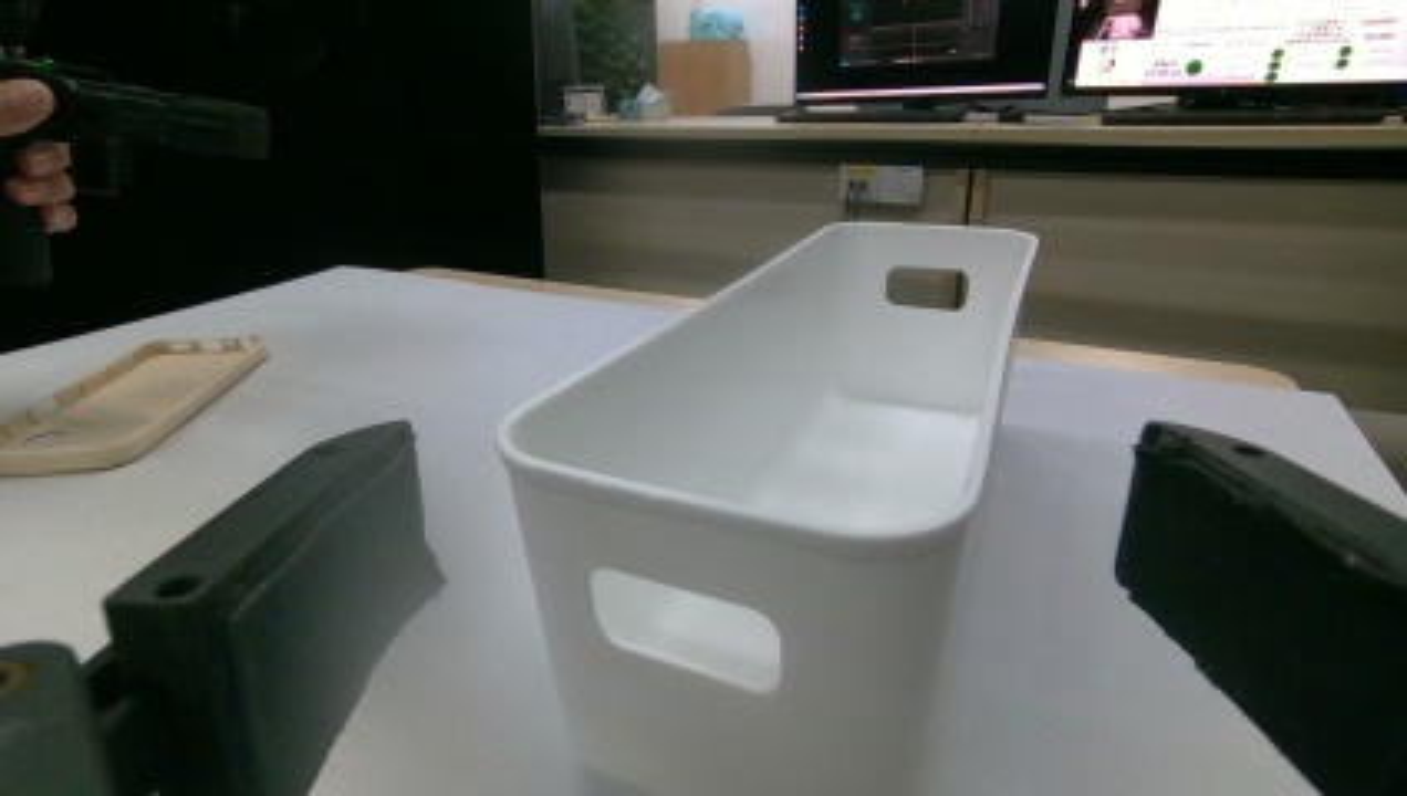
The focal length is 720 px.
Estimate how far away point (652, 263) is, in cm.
182.4
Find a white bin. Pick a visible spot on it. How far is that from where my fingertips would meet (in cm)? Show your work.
Where the fingertips would meet: pixel (759, 438), depth ≈ 11.2 cm
White bin: pixel (748, 469), depth ≈ 29.9 cm
Ahead = object depth - fingertip depth = 29.9 - 11.2 = 18.7 cm
Right of the fingertips ≈ 1.0 cm
Down from the fingertips ≈ 2.4 cm
Total distance = √(ahead² + right² + down²) = √(18.7² + 1.0² + 2.4²) = 18.9 cm
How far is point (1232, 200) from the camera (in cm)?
127.8
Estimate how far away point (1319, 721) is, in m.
0.07
